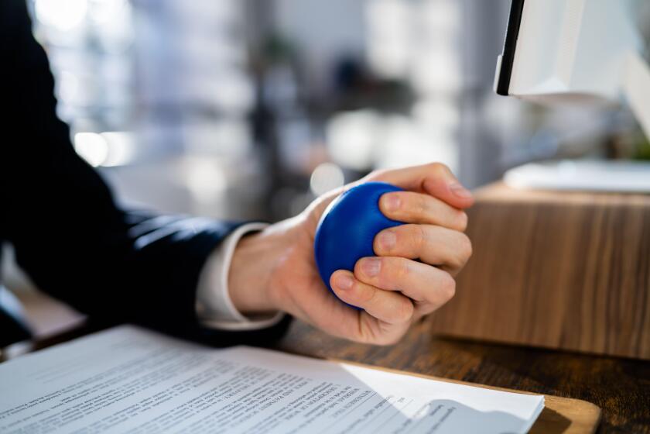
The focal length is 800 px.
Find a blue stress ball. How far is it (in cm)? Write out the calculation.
Location: (350, 229)
Endpoints: (320, 277), (381, 182)
Size in pixels = √((381 - 320)² + (277 - 182)²) = 113 px
True size ≈ 5.8 cm
Distance = focal length · true size / size in pixels = 800 · 5.8 / 113 = 41.1 cm
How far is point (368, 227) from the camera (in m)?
0.41
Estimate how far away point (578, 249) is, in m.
0.49
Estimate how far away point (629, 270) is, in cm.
47.3
